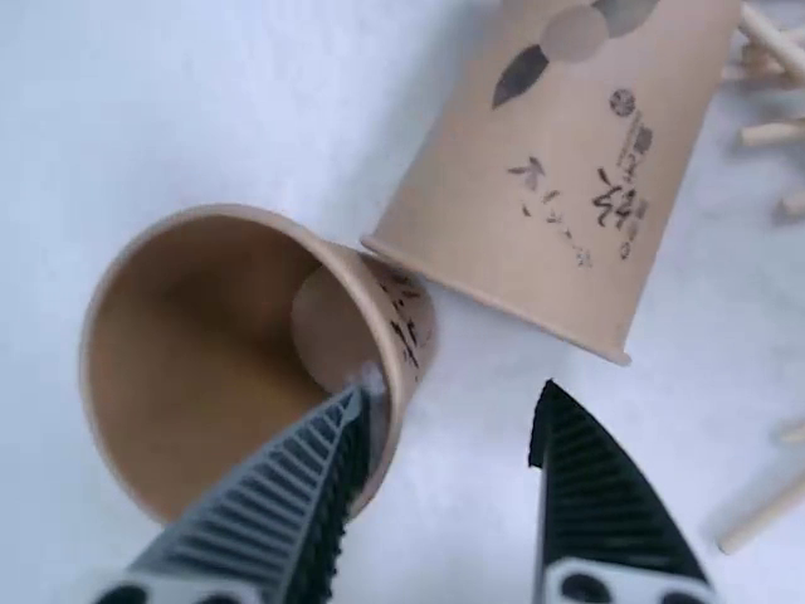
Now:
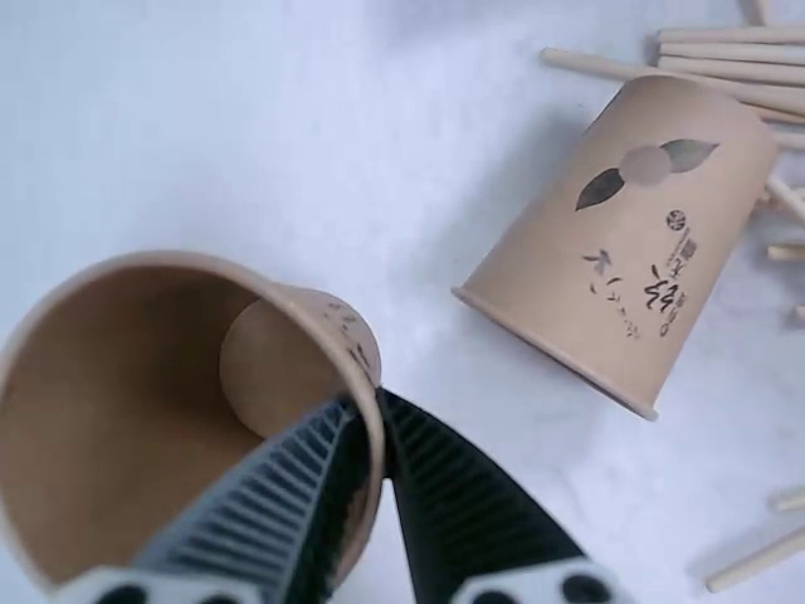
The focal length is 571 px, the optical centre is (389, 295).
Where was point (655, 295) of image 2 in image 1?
[608, 207]
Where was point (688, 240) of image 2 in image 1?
[641, 128]
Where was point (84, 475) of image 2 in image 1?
out of view
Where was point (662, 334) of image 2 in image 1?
[622, 256]
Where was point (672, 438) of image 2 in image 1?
[654, 377]
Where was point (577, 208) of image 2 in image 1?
[495, 105]
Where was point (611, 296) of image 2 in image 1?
[551, 217]
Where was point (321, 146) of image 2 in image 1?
[193, 86]
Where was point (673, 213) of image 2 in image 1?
[617, 93]
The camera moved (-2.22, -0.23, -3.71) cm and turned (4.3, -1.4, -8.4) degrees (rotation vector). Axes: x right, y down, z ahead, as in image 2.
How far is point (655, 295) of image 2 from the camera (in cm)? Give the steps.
In image 1: (608, 207)
Lens distortion: small
With the camera's turn undone = (608, 207) rotated by (-4.3, 1.4, 8.4) degrees = (630, 284)
Disparity in x = 630 - 655 = -25 px
Pixels from centre = 630 - 389 = 241 px
Depth = (focal length * move right - pixels from centre * move ahead) / disparity = (571 * (-2.22) - 241 * (-3.71)) / (-25) = (-1267.62 - (-894.11)) / (-25) = -373.51 / (-25) = 14.9 cm
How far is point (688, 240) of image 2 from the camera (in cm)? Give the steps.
In image 1: (641, 128)
Lens distortion: small
With the camera's turn undone = (641, 128) rotated by (-4.3, 1.4, 8.4) degrees = (672, 211)
Disparity in y = 211 - 240 = -29 px
Pixels from centre = 211 - 295 = -84 px
Depth = (focal length * move down - pixels from centre * move ahead) / disparity = (571 * (-0.23) - (-84) * (-3.71)) / (-29) = (-131.33 - 311.64) / (-29) = -442.97 / (-29) = 15.3 cm
